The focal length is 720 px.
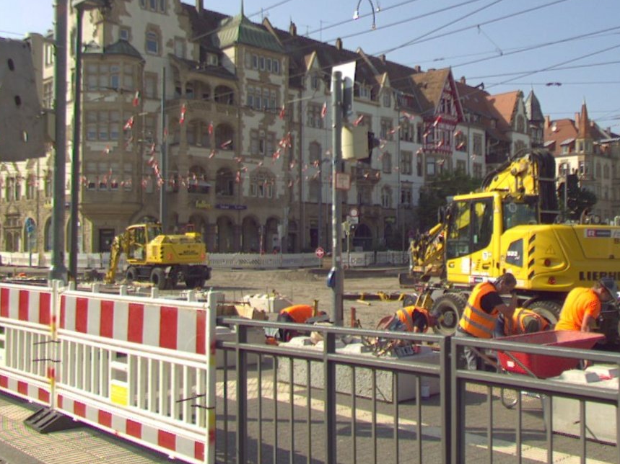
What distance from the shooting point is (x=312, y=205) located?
6732 cm

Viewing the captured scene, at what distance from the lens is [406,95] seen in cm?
7767

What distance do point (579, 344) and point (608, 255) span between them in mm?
7144

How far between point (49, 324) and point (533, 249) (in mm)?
9197

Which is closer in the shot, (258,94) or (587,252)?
(587,252)

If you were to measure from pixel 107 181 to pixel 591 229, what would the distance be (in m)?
45.1

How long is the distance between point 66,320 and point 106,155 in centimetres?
4946

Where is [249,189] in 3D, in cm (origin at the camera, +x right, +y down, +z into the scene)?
(-498, -341, 5957)

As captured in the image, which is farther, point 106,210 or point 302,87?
point 302,87

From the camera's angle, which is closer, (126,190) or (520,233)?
(520,233)

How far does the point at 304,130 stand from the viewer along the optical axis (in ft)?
219

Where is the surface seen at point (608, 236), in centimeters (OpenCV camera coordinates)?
(527, 8, 1256)

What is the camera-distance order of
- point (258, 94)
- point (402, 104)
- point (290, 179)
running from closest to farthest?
1. point (258, 94)
2. point (290, 179)
3. point (402, 104)

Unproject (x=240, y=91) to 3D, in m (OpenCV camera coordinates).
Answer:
(-5.71, -11.21, 59.13)

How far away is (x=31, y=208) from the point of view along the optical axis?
202 ft

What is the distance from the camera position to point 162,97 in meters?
49.6

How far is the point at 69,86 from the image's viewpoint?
5652 cm

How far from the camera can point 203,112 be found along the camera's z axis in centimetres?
5658

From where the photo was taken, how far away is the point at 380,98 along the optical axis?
244 feet

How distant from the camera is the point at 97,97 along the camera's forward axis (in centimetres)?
5293

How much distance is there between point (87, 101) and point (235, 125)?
38.5ft

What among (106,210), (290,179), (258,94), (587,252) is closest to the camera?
(587,252)

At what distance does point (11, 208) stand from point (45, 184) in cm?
681
